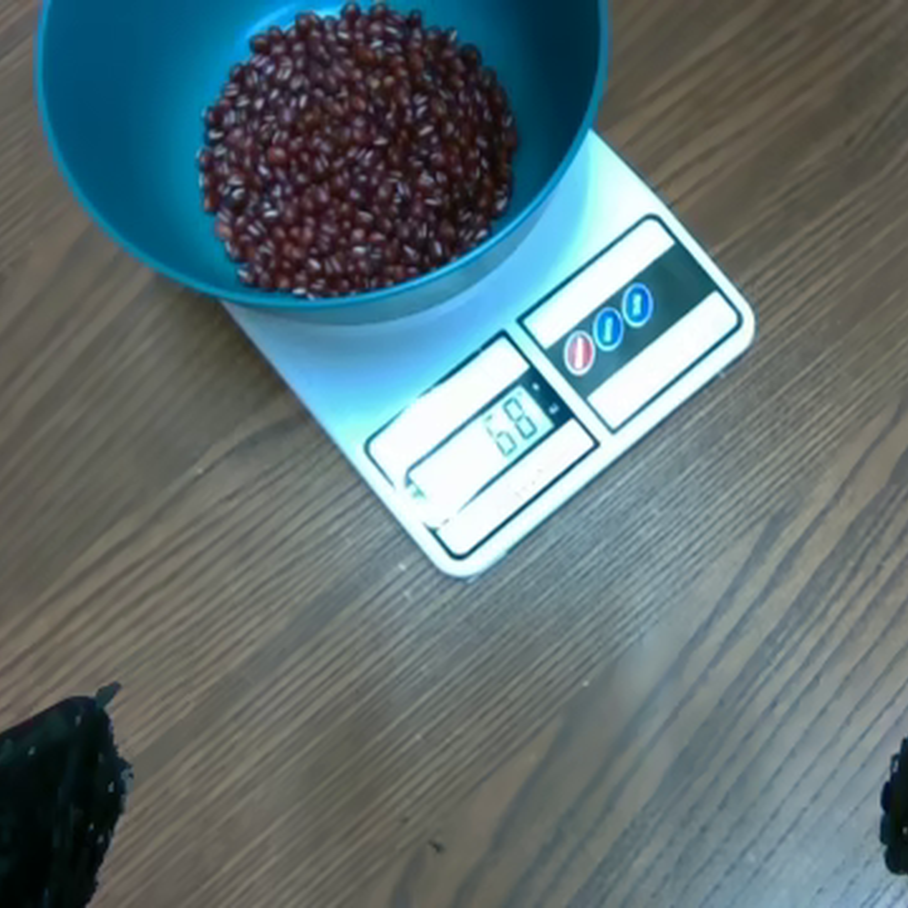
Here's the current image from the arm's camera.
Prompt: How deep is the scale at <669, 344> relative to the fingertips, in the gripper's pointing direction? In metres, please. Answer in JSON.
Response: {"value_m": 0.222}

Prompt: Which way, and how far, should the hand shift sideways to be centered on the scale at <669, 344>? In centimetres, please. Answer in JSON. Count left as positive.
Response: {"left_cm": -5.6}

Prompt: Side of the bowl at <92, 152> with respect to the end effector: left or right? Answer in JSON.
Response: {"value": "left"}

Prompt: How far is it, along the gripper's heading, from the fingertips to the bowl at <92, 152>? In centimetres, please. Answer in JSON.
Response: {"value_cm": 18.9}

